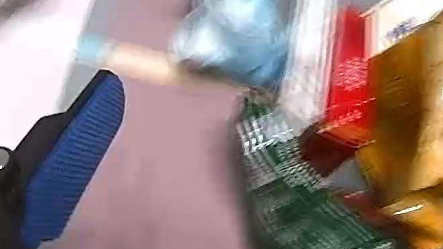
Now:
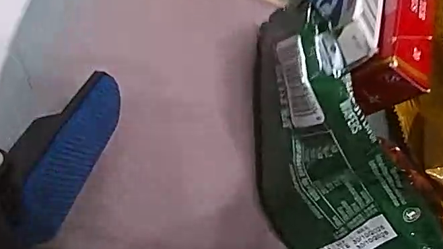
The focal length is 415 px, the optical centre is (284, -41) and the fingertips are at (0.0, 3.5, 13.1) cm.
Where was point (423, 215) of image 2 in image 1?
[392, 247]
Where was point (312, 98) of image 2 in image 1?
[261, 163]
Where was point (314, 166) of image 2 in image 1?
[279, 214]
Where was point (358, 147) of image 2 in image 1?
[302, 197]
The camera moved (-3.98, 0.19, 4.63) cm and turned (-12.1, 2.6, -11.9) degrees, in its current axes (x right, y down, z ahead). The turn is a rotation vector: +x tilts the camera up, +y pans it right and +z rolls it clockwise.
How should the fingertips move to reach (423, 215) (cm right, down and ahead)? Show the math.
In image 1: (392, 247)
Lens distortion: too large to triangulate
Depth ≈ 14.3 cm
Right of the camera ≈ 5.9 cm
Down from the camera ≈ 10.8 cm
From the fingertips = (right, down, depth) − fingertips = (5.9, 10.8, 14.3) − (0.0, 3.5, 13.1) = (5.9, 7.3, 1.2) cm
Between the fingers? no
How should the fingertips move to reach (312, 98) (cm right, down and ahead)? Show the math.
In image 1: (261, 163)
Lens distortion: noticeable, but triangulation still works here
Corrected for the turn = (261, 163) rotated by (12.1, -2.6, 11.9) degrees = (214, 54)
Shift in x = 214 − 312 = -98 px
Pixels from centre = 214 − 284 = -70 px
Depth = (focal length × move right − pixels from centre × move ahead) ÷ shift = (415 × (-3.98) − (-70) × 4.63) ÷ (-98) = (-1651.7 − (-324.1)) ÷ (-98) = -1327.6 ÷ (-98) = 13.5 cm
Right of the camera ≈ 1.0 cm
Down from the camera ≈ 4.8 cm
From the fingertips = (right, down, depth) − fingertips = (1.0, 4.8, 13.5) − (0.0, 3.5, 13.1) = (1.0, 1.3, 0.4) cm
Between the fingers? maybe
